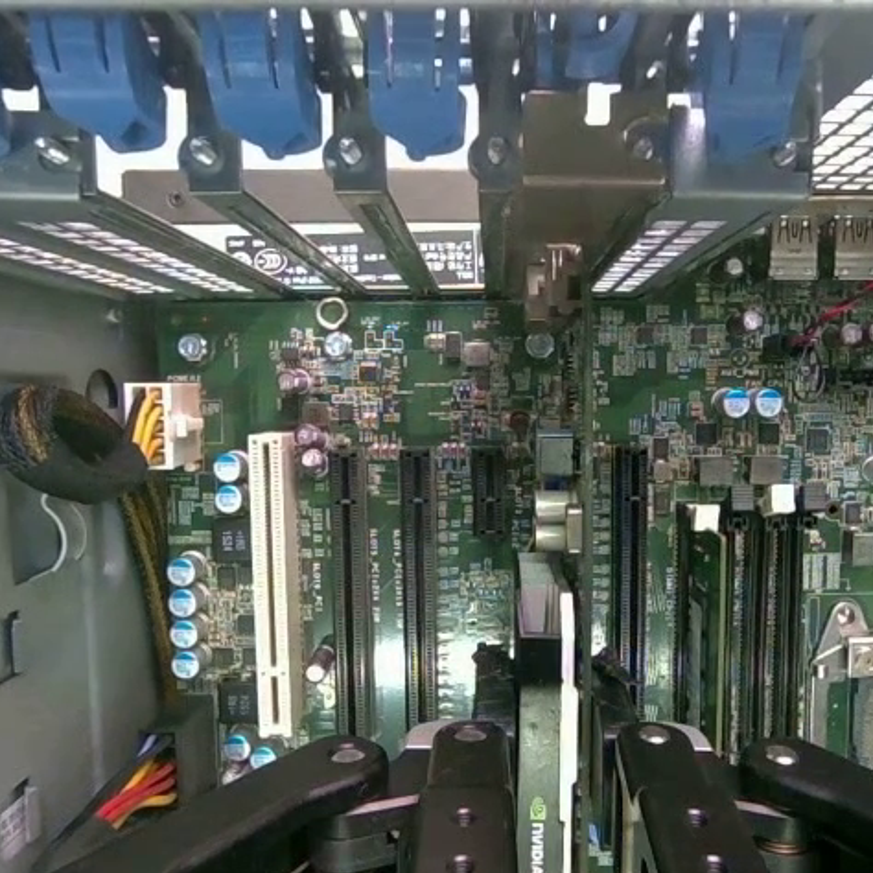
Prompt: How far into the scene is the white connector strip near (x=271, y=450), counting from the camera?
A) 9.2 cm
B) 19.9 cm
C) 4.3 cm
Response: B

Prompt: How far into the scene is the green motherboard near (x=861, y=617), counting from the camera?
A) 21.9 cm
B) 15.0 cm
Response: A

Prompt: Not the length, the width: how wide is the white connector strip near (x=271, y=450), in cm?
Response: 1.2 cm

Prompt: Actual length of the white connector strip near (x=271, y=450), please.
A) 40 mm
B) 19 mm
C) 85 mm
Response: C

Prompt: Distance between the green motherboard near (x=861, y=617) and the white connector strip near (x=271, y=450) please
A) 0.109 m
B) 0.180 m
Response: B

